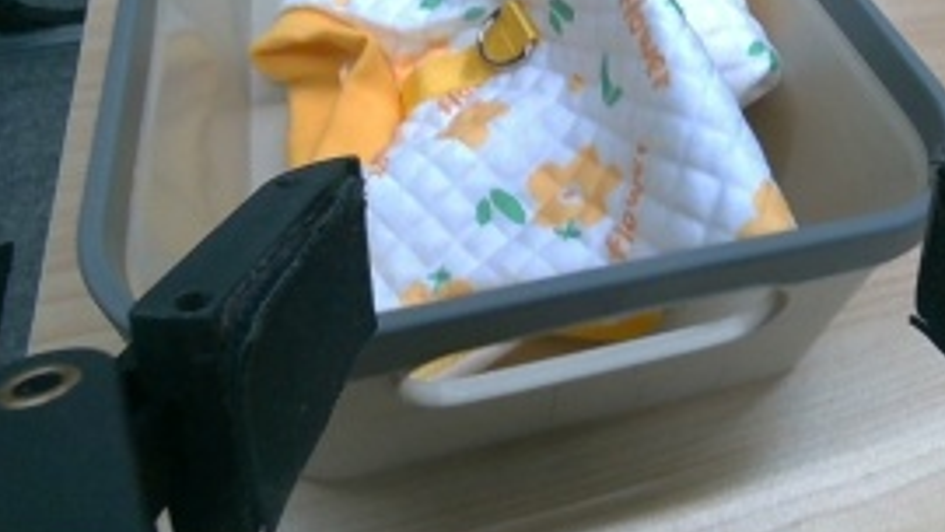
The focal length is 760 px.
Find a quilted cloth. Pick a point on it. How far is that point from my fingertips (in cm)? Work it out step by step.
Where the fingertips would meet: pixel (632, 208), depth ≈ 11.4 cm
Quilted cloth: pixel (575, 166), depth ≈ 21.9 cm
Ahead = object depth - fingertip depth = 21.9 - 11.4 = 10.5 cm
Right of the fingertips ≈ -0.7 cm
Down from the fingertips ≈ -0.5 cm
Straight-line distance = sqrt(ahead^2 + right^2 + down^2) = sqrt(10.5^2 + (-0.7)^2 + (-0.5)^2) = 10.5 cm
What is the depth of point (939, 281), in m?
0.09
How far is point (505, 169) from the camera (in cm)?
21.9
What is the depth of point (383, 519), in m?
0.20
